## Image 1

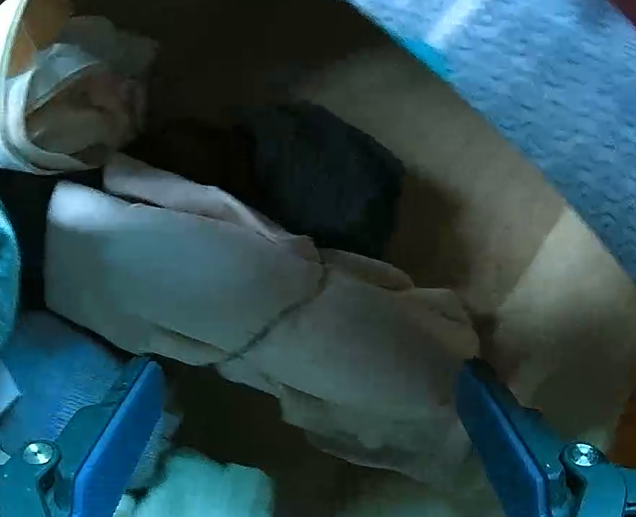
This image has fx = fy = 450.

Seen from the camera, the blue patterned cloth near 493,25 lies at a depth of 79 mm.
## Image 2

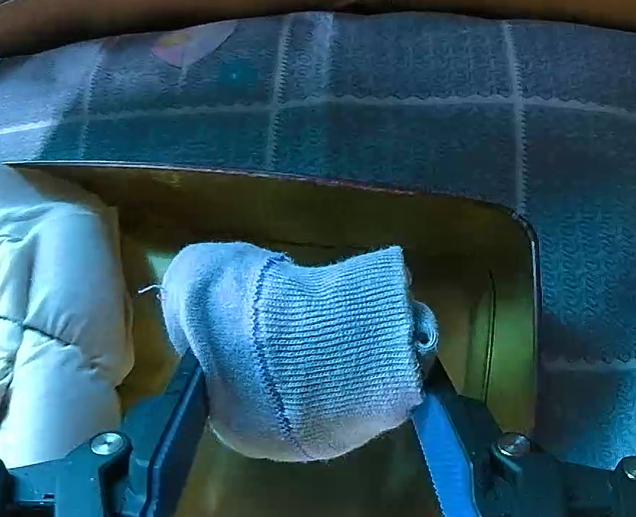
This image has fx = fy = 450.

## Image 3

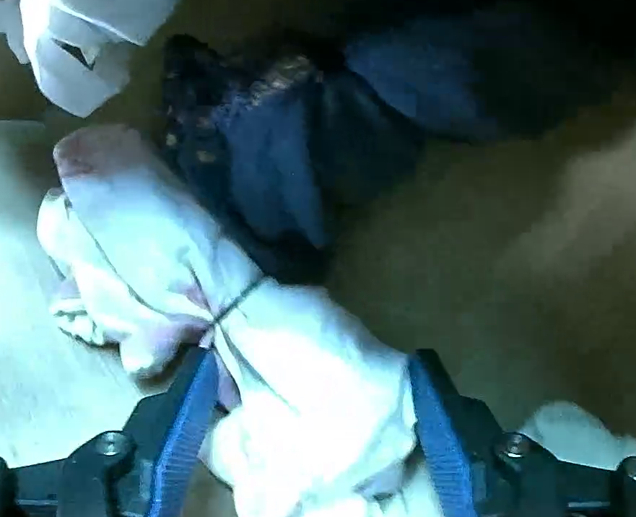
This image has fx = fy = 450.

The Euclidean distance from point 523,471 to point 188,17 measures 201 mm.
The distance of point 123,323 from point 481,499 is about 111 mm.
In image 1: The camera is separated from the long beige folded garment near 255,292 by 138 mm.
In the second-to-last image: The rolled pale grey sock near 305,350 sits 97 mm from the camera.
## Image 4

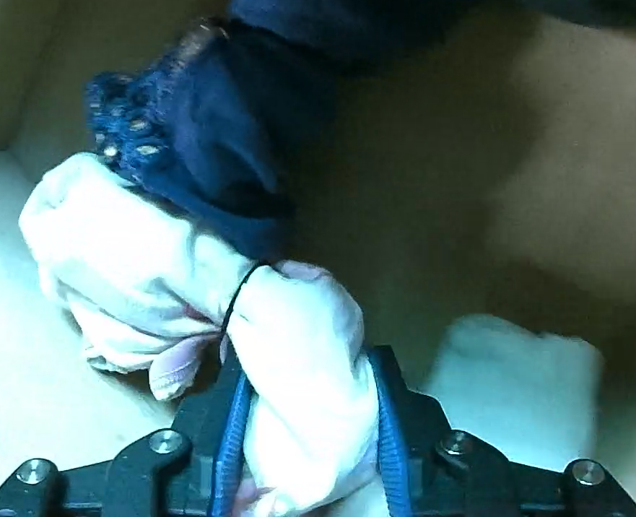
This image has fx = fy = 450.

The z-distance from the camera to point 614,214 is 152 mm.
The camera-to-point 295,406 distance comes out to 98 mm.
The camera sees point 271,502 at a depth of 87 mm.
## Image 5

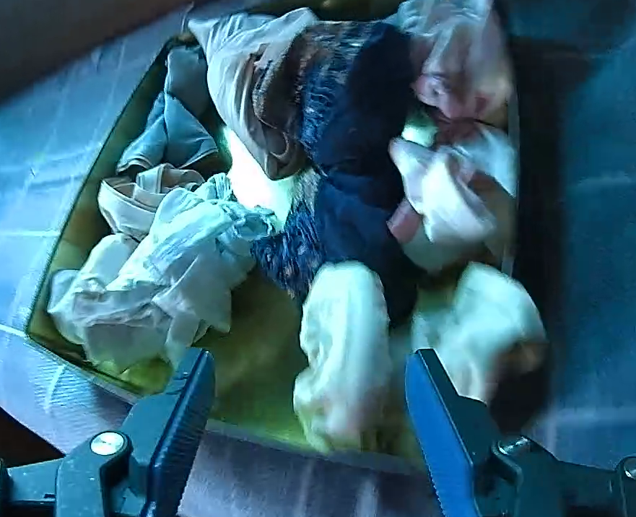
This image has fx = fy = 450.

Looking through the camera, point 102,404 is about 287 mm away.
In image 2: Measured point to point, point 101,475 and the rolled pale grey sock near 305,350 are 51 mm apart.
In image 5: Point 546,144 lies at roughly 203 mm from the camera.
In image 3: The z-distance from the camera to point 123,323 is 129 mm.
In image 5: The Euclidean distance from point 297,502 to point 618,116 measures 258 mm.
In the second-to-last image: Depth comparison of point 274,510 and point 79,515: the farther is point 274,510.
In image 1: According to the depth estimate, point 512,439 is 79 mm from the camera.
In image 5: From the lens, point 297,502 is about 195 mm away.
